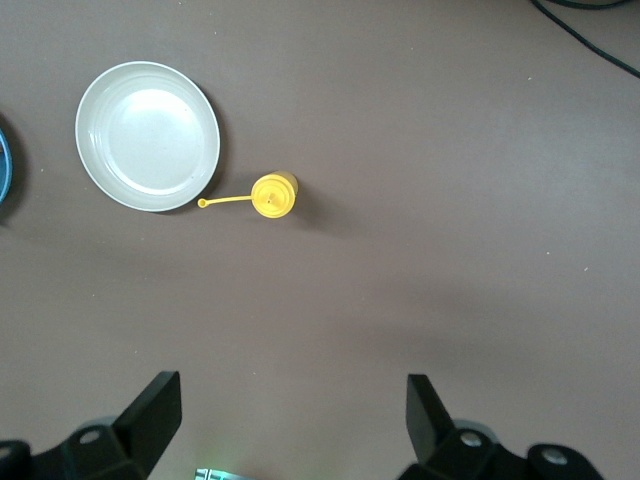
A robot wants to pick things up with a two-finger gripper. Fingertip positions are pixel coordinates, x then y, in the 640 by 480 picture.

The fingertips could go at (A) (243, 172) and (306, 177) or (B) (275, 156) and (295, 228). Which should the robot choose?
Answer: B

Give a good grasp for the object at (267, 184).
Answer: [[258, 169], [290, 220]]

